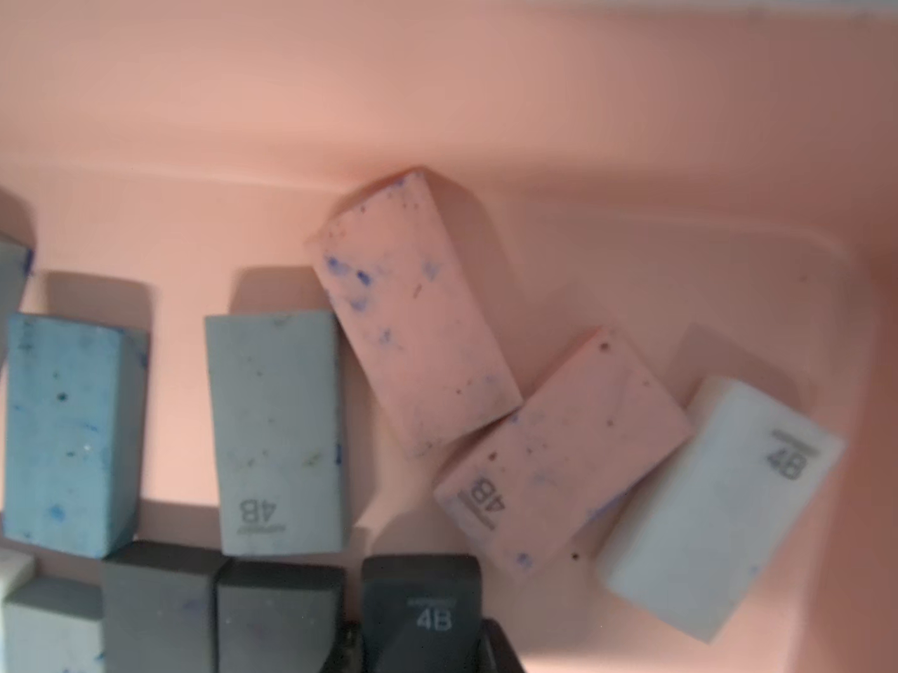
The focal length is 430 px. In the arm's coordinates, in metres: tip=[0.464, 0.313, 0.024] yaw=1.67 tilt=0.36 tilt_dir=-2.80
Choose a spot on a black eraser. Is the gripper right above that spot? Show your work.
Black eraser: at (422, 606)
Spot straight below the gripper: (410, 636)
Offset right in the picture ≈ 0.003 m
Offset up in the picture ≈ 0.014 m
Picture right, in the arm's axes = (cos(yaw), sin(yaw)) = (cos(1.67), sin(1.67)) = (-0.099, 0.995)
Picture up, in the arm's axes = (-sin(yaw), cos(yaw)) = (-0.995, -0.099)
Move = offset right × picture right + offset up × picture up = 0.003 × (-0.099, 0.995) + 0.014 × (-0.995, -0.099) = (-0.014, 0.002) m
New position = tip + move = (0.464, 0.313) + (-0.014, 0.002) = (0.450, 0.315) m
Length of the move = √((-0.014)² + 0.002²) = 0.014 m
Lined up (within 0.02 m)? 0.014 < 0.02, so yes
